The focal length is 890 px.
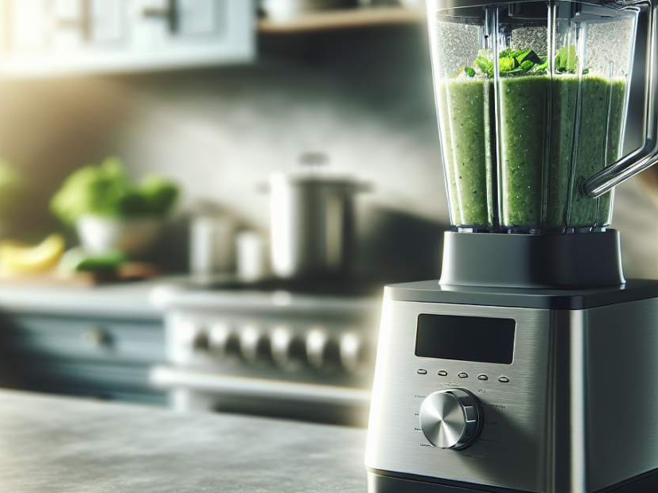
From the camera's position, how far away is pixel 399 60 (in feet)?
8.11

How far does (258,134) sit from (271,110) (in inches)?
3.4

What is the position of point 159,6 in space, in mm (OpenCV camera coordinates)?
(-433, -613, 2282)

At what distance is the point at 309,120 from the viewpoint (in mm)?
2600

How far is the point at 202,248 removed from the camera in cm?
259

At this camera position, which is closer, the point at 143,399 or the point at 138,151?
the point at 143,399

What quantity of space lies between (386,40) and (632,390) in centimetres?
195

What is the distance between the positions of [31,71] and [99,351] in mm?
838

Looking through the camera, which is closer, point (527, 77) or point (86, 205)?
point (527, 77)

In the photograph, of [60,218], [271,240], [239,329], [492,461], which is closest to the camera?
[492,461]

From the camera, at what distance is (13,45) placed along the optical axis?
2515 millimetres

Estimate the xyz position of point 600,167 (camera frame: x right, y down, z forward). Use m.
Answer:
(0.23, -0.07, 0.76)

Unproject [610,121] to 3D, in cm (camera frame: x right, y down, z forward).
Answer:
(24, -11, 76)

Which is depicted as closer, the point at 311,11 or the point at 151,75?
the point at 311,11

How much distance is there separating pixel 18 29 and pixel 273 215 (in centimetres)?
91

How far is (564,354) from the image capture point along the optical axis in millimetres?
615

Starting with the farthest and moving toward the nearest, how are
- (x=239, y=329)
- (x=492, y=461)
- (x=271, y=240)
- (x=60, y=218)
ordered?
(x=60, y=218) > (x=271, y=240) > (x=239, y=329) > (x=492, y=461)

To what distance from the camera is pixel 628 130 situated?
221cm

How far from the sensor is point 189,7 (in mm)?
2272

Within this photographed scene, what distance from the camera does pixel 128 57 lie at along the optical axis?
236 centimetres

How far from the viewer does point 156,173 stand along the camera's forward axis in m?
2.83

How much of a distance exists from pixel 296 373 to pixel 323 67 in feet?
3.31

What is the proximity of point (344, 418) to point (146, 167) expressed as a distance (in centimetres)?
130
